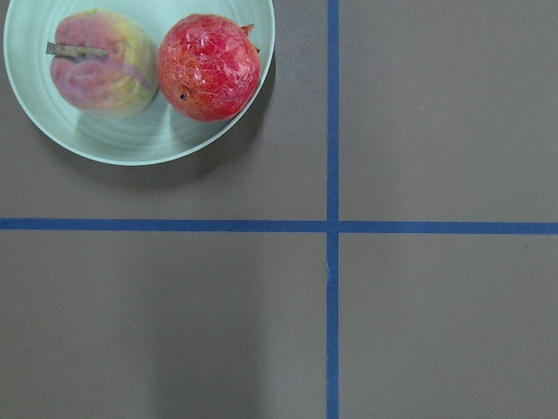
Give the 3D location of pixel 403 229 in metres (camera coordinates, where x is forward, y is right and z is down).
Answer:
(0.346, 0.107, 0.018)

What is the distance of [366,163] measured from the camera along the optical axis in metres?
0.350

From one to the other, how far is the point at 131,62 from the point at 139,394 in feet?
0.871

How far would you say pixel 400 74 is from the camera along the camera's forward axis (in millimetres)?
355

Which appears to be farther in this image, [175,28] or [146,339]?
[146,339]

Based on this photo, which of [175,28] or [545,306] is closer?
[175,28]

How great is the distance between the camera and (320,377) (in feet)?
1.107

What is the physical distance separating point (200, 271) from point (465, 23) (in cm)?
32.0

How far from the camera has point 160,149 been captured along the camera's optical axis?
33.7 centimetres

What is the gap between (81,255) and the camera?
34.8 centimetres

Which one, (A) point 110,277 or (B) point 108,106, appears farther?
(A) point 110,277

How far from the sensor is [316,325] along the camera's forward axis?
1.118ft

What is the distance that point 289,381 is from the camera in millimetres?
338

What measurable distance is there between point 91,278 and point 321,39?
28.9 centimetres

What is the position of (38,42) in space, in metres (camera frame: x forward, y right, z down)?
(0.337, -0.202, -0.139)

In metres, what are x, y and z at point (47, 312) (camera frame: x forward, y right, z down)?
(0.344, -0.199, 0.089)

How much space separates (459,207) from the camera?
1.136 feet

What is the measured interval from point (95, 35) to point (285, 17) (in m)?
0.164

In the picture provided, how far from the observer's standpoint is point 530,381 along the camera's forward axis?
335 mm

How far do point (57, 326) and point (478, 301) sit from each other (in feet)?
1.176

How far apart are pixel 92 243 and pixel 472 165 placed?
0.336m
